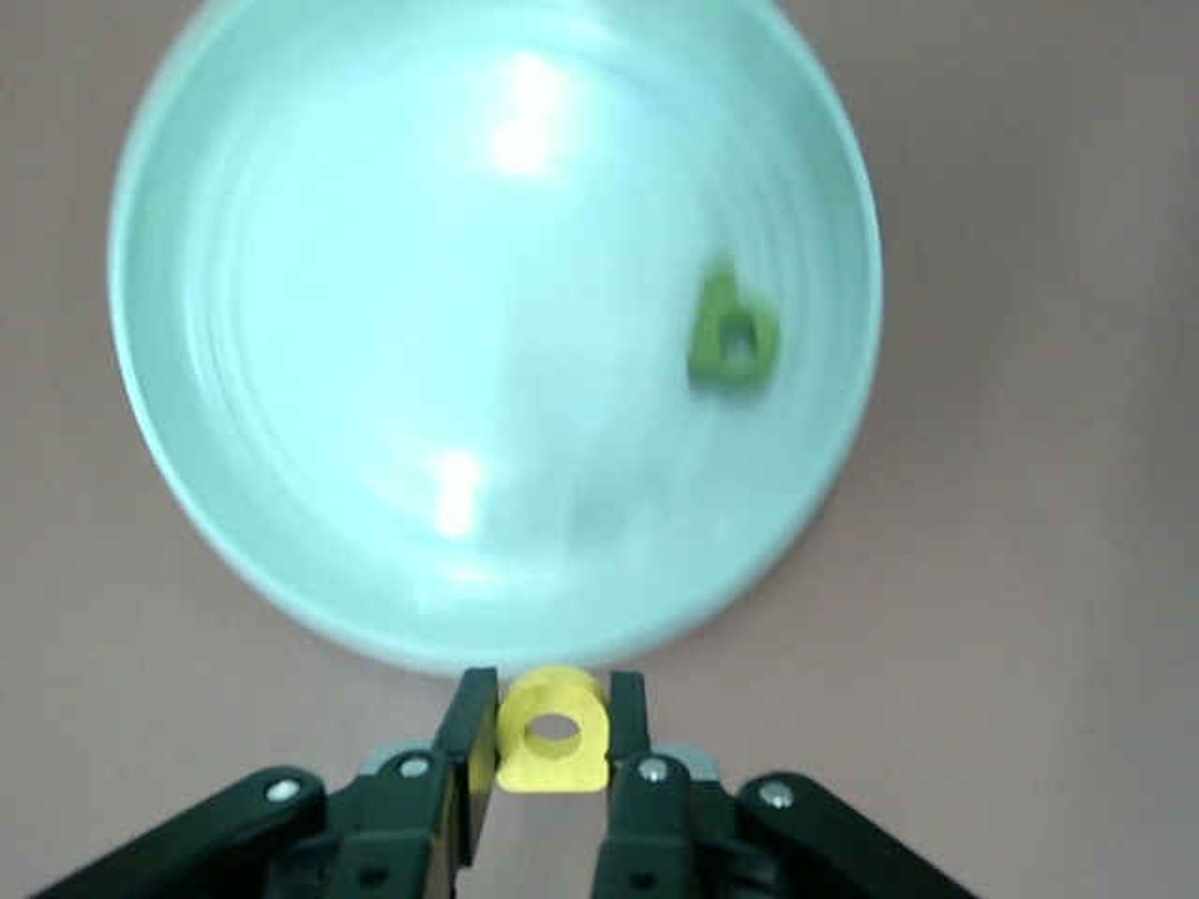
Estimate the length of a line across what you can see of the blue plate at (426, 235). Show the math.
Physical span ≈ 19.6 cm
Edges: (115, 336), (877, 336)
Span in pixels = 877 - 115 = 762 px
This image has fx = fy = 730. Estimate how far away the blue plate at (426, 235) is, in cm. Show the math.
Distance = focal length * physical span / span in pixels = 730 * 19.6 / 762 = 18.8 cm
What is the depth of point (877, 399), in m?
0.21
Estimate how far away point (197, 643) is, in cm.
21.9
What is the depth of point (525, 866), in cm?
22.2
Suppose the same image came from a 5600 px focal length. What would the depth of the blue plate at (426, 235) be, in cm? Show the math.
Distance = focal length * physical span / span in pixels = 5600 * 19.6 / 762 = 144.0 cm
